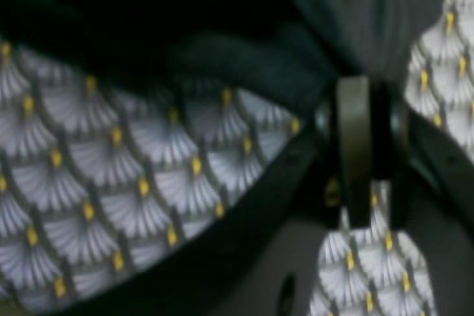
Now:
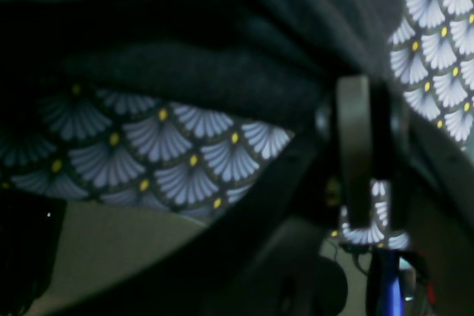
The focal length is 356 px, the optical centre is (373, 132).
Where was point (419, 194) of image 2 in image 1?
on the gripper
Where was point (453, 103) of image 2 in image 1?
out of view
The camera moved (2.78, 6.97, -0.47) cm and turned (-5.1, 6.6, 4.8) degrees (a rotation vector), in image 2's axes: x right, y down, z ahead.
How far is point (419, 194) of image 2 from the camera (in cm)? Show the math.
Match in image 1: it moves with the camera, so can't triangulate
Depth ≈ 8.6 cm
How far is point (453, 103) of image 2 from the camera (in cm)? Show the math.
Match in image 1: out of view, so can't triangulate
Depth ≈ 26.1 cm
